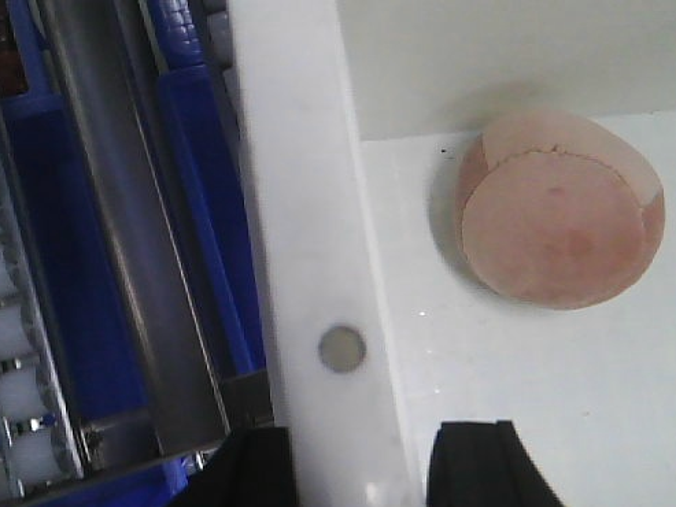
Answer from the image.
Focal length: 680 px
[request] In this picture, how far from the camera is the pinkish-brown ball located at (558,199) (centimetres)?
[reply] 28.0 cm.
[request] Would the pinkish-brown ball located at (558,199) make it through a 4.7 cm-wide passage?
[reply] No.
